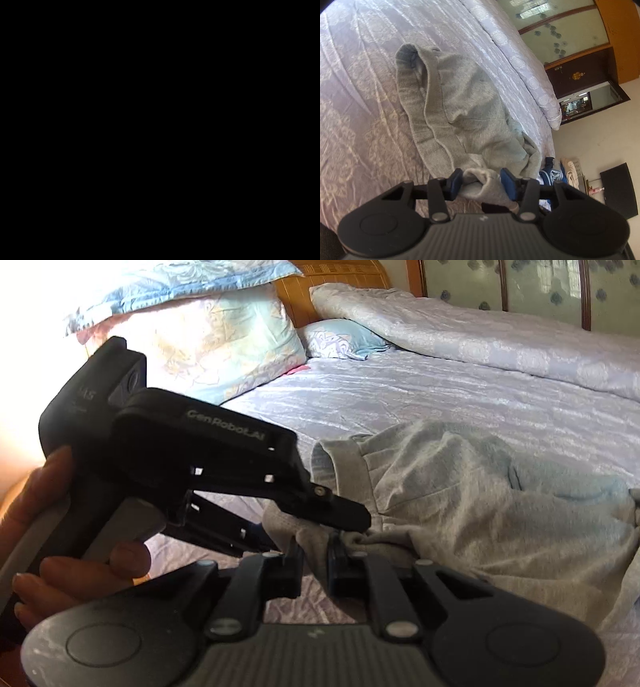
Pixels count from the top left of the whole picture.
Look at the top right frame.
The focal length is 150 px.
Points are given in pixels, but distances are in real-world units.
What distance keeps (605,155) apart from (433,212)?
228.3cm

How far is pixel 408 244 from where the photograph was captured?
0.040 m

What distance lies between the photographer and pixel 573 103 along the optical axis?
130.19 inches

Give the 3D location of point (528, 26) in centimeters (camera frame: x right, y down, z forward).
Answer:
(64.9, -158.9, 160.6)

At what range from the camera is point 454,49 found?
1.166ft

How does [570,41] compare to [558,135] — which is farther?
[558,135]

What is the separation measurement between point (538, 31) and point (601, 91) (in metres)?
2.262

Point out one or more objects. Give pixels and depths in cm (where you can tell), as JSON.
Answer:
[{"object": "wardrobe", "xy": [570, 40], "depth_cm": 159.6}, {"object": "bedspread", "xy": [360, 100], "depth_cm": 13.1}, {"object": "bunched grey cuff", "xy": [480, 180]}, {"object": "basket", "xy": [576, 163]}, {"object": "ribbed waistband", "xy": [428, 112], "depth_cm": 19.5}]

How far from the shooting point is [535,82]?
93.8cm

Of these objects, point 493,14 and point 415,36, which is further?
point 493,14

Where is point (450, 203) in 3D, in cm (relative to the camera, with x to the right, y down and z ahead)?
(-4.8, 9.6, 20.2)

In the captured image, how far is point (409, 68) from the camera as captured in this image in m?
0.192

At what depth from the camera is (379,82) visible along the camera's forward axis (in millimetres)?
160

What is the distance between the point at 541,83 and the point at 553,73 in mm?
1538

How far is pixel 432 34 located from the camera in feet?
0.956

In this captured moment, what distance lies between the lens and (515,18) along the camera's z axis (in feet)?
5.115

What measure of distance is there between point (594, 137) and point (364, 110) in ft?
8.097

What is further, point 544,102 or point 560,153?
point 560,153
